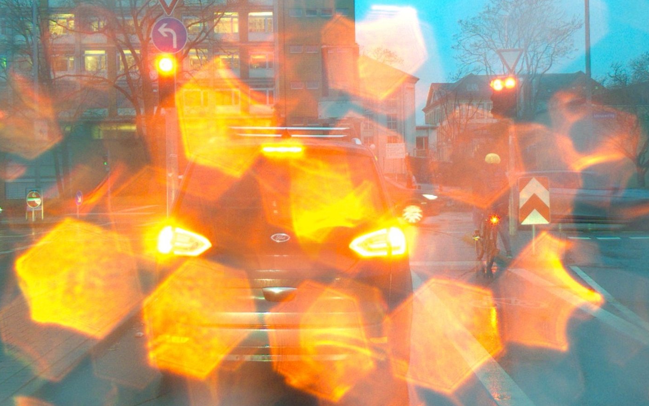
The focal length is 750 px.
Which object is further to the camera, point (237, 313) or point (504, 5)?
point (504, 5)

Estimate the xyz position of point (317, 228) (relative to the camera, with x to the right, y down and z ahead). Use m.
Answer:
(-0.05, 0.16, 4.75)

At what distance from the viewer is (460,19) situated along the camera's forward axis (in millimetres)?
15390

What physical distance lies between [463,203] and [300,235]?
8268 mm

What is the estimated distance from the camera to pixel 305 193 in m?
4.75

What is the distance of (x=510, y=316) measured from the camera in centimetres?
1233

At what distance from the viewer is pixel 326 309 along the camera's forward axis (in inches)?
186

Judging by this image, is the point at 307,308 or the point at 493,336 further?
the point at 493,336

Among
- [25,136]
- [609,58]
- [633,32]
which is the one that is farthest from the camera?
[25,136]

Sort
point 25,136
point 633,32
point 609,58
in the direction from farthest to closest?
1. point 25,136
2. point 609,58
3. point 633,32

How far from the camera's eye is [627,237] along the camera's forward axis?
39.6ft

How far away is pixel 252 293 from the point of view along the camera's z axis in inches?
186

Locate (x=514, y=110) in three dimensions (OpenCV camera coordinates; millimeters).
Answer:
(3180, -1469, 12442)

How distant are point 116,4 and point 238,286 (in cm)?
892

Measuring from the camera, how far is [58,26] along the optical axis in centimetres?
1203

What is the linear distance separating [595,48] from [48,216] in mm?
22605

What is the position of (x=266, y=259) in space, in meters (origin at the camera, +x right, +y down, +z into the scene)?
(-0.36, 0.33, 4.71)

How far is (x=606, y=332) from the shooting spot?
11918mm

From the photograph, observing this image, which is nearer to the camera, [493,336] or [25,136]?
[493,336]

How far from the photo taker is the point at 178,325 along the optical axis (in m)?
4.67

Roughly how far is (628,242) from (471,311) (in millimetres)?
2740

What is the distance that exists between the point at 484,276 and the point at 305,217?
8292mm

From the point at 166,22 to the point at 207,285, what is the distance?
8646mm
